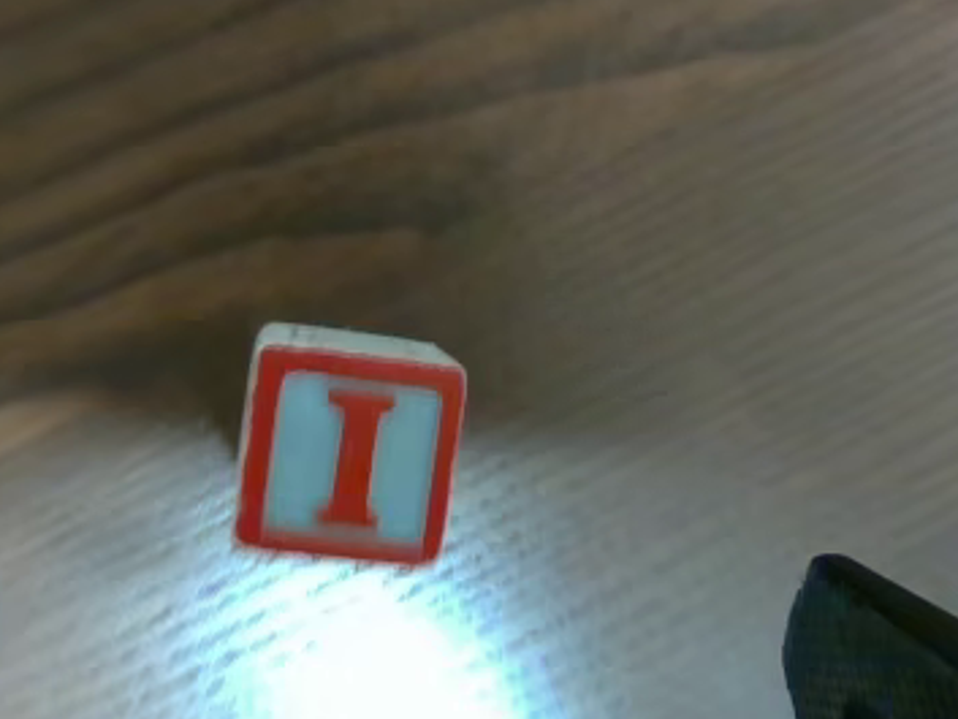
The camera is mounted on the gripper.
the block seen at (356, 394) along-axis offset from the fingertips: 3 centimeters.
